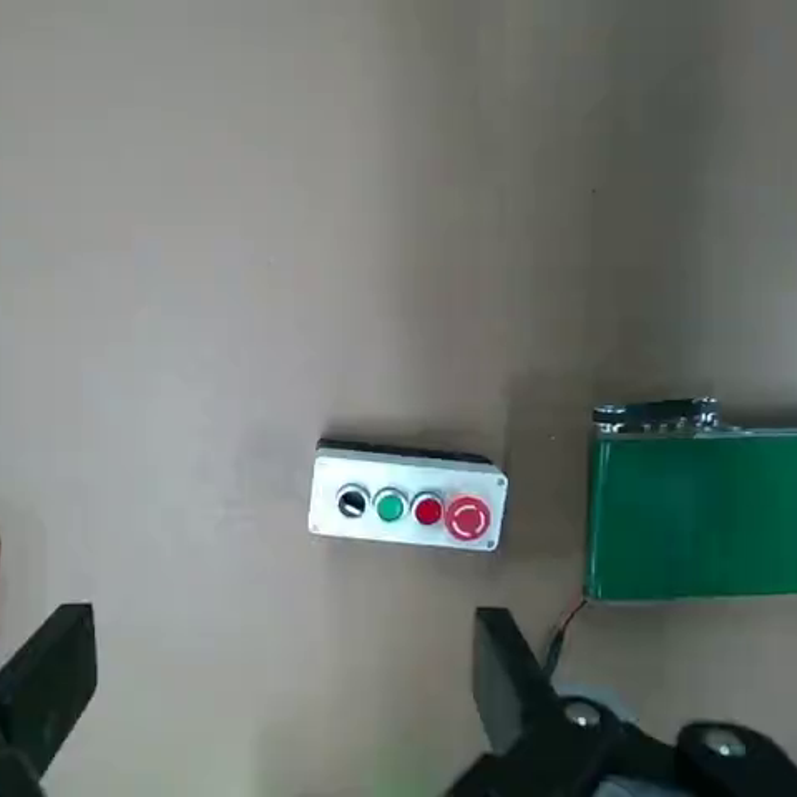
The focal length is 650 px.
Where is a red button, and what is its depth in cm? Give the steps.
Pixel: (465, 515)
Edges: (447, 518), (490, 518)
Apparent size = 490 − 447 = 43 px
Physical size ≈ 3.7 cm
Distance from the camera = focal length × physical size / apparent size = 650 × 3.7 / 43 = 55.9 cm
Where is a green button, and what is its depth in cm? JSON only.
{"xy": [389, 507], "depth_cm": 55.7}
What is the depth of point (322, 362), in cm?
61.0
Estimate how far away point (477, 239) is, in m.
0.588
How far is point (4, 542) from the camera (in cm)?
64.4
